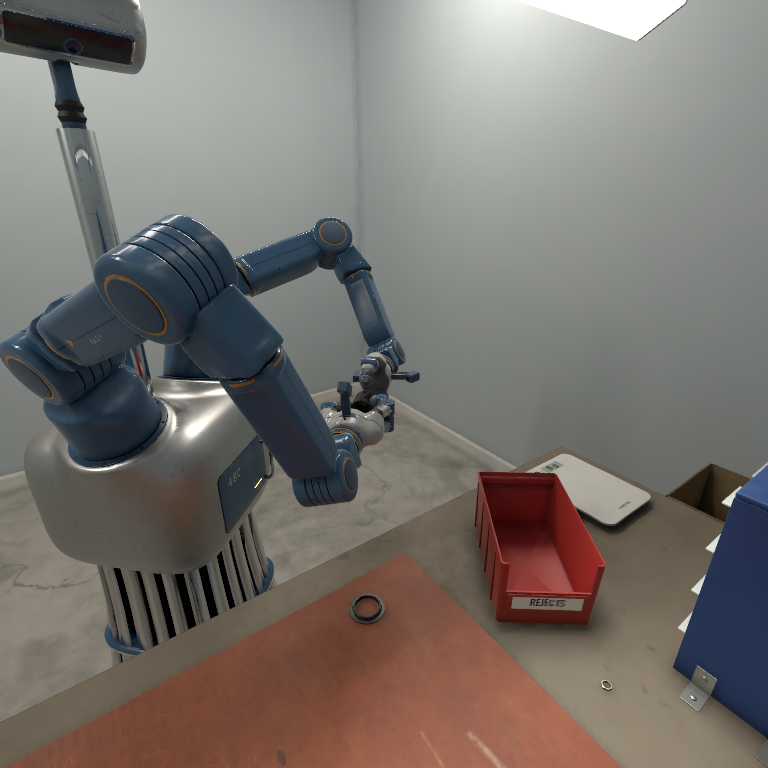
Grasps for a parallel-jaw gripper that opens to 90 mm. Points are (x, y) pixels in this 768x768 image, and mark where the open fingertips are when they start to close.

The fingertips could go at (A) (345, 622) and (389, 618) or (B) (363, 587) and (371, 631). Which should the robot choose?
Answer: B

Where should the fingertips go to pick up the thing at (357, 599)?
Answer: [[346, 609], [388, 607]]

